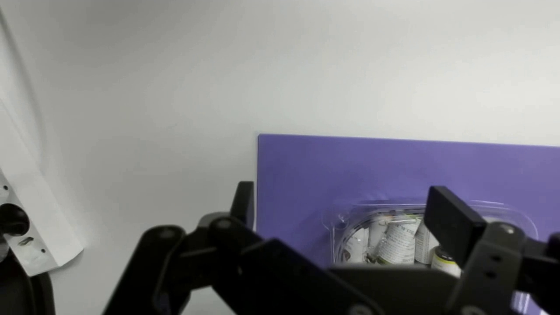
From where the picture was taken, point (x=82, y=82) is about 0.340 m away.
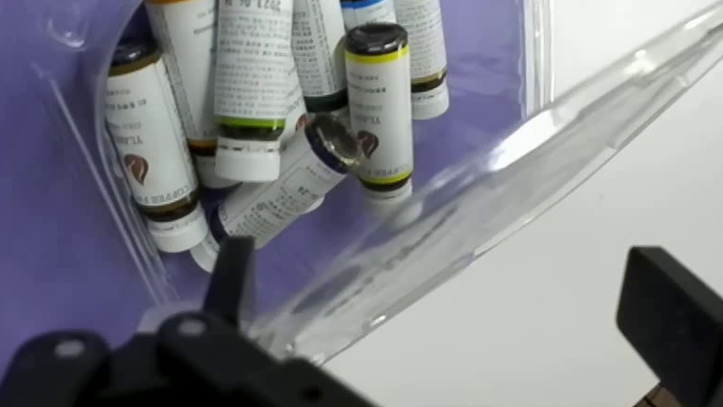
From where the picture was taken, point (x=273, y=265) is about 0.314 m away.
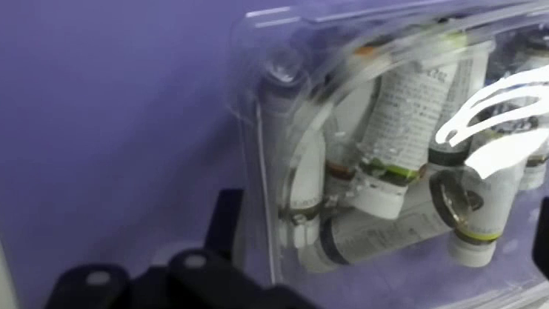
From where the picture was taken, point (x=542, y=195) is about 0.305 m away.
